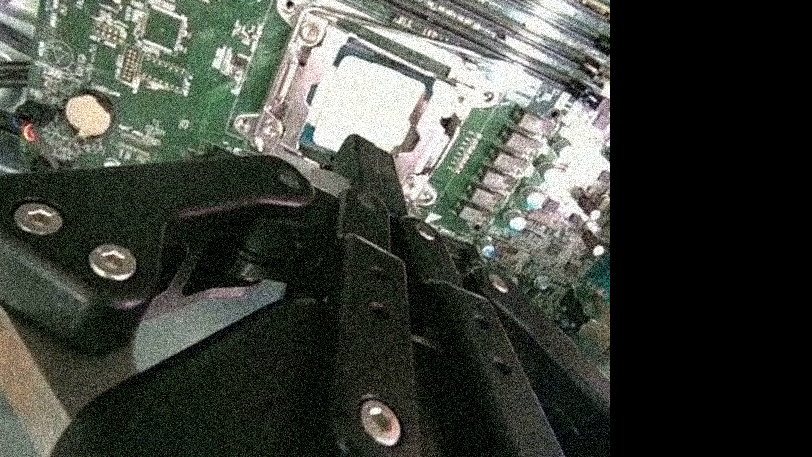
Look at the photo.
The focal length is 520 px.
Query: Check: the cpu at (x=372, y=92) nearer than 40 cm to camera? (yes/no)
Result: Yes.
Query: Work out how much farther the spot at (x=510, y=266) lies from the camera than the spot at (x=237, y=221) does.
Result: Estimated 16.9 cm.
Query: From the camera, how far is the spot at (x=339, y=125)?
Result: The spot at (x=339, y=125) sits about 22.9 cm away.
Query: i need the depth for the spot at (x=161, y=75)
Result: Close to 23.0 cm.
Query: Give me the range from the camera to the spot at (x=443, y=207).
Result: Around 25.8 cm.
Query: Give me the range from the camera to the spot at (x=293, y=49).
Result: It's about 21.6 cm away.
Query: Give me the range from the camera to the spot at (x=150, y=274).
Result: Estimated at 7.7 cm.
